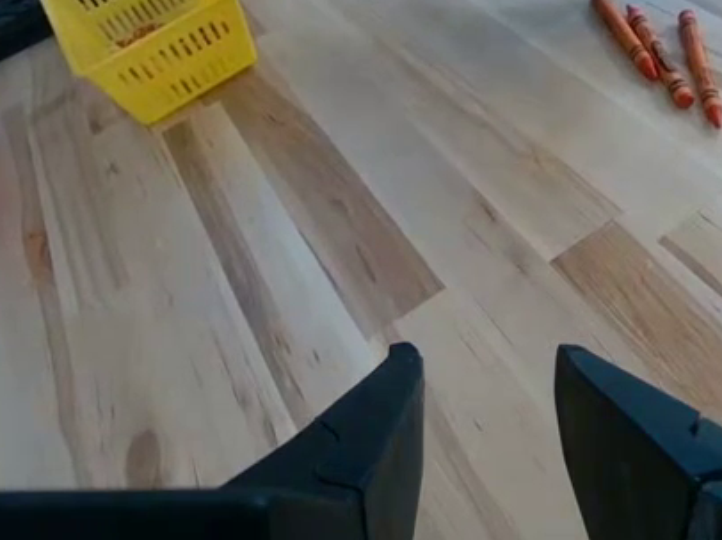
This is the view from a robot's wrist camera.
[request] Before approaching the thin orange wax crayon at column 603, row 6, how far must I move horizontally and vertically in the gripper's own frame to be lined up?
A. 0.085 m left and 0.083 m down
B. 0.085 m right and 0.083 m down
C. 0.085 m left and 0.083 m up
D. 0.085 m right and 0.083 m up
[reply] D
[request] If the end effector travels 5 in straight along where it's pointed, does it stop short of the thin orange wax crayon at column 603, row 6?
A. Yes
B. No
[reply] A
